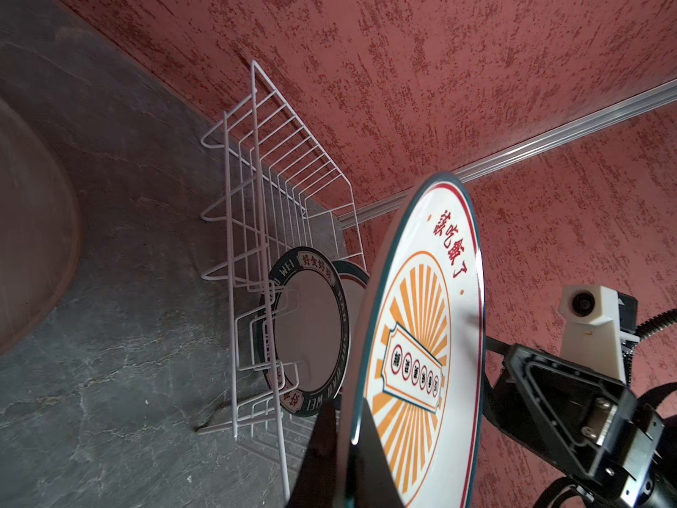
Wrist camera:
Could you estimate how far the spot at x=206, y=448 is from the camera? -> 0.29 m or so.
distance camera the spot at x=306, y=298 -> Roughly 0.35 m from the viewpoint.
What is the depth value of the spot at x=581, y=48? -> I'd say 0.49 m.
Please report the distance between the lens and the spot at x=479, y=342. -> 0.23 m or so.
